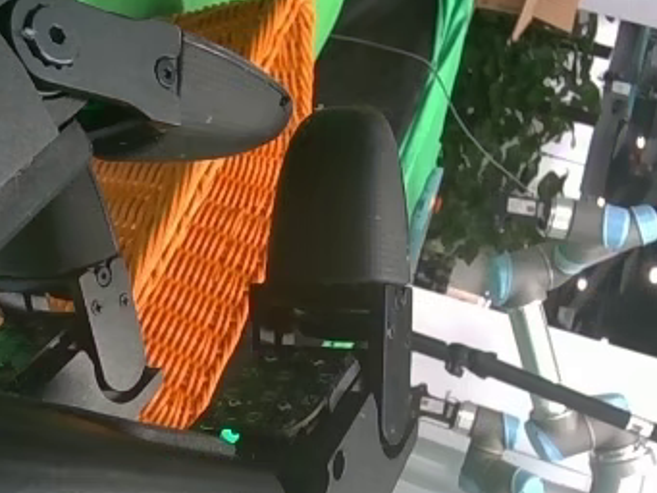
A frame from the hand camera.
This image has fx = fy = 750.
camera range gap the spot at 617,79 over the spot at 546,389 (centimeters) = 474.8
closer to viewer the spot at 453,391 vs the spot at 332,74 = spot at 332,74
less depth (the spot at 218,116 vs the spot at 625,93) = spot at 218,116
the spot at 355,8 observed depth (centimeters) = 116.7
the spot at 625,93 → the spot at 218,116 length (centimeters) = 602.5
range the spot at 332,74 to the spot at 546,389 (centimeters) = 54.0
